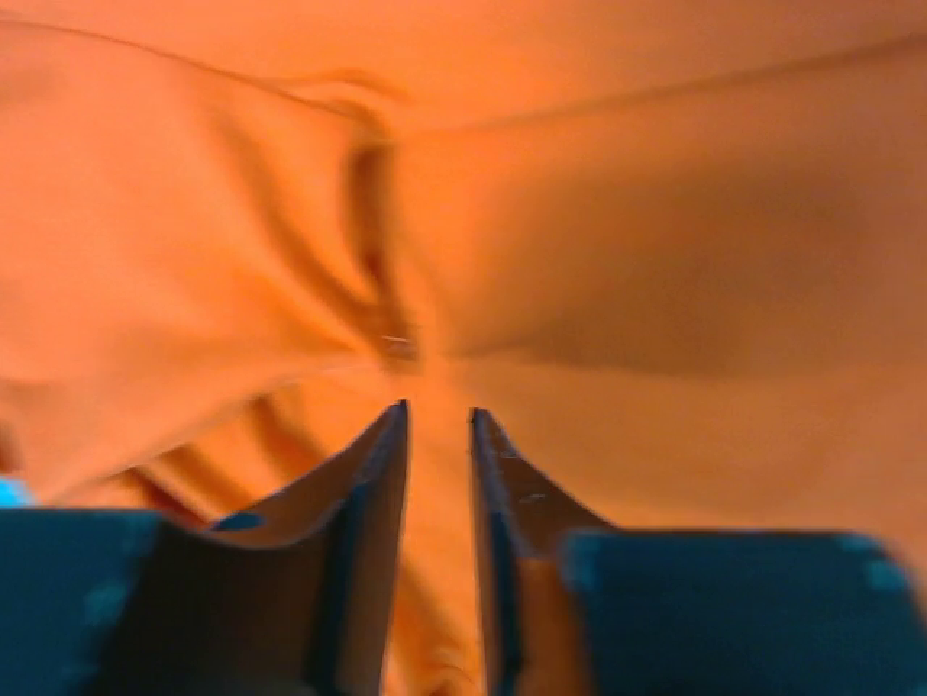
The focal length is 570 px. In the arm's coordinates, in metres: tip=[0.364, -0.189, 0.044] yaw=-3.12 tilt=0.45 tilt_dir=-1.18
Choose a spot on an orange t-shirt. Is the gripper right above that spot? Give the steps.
Orange t-shirt: pixel (626, 225)
Going straight down, the gripper lands at: (459, 366)
Gap right in the image ≈ 0.043 m
Gap up in the image ≈ 0.047 m
Image right, in the arm's axes = (cos(yaw), sin(yaw)) = (cos(-3.12), sin(-3.12)) = (-1.000, -0.022)
Image up, in the arm's axes = (-sin(yaw), cos(yaw)) = (0.022, -1.000)
Move = gap right * image right + gap up * image up = 0.043 * (-1.000, -0.022) + 0.047 * (0.022, -1.000) = (-0.042, -0.048) m
Target = tip + move = (0.364, -0.189) + (-0.042, -0.048) = (0.322, -0.237) m
Length of the move = sqrt((-0.042)^2 + (-0.048)^2) = 0.064 m
Lined up (within 0.02 m)? 0.064 >= 0.02, so no
